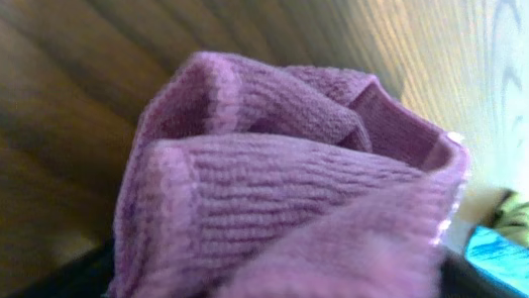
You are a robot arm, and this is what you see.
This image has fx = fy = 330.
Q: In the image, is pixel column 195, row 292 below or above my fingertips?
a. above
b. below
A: b
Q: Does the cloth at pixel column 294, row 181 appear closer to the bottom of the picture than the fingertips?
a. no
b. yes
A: a
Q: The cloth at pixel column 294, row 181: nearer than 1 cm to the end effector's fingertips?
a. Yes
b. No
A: b
